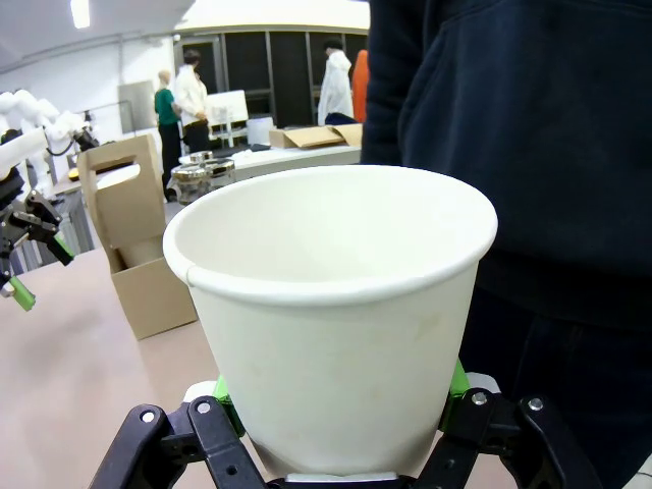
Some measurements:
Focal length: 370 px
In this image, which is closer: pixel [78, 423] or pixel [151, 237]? Pixel [78, 423].
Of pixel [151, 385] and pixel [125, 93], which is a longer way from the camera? Pixel [125, 93].
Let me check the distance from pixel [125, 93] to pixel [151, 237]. 5957 mm.
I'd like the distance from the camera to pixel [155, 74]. 5154 mm.
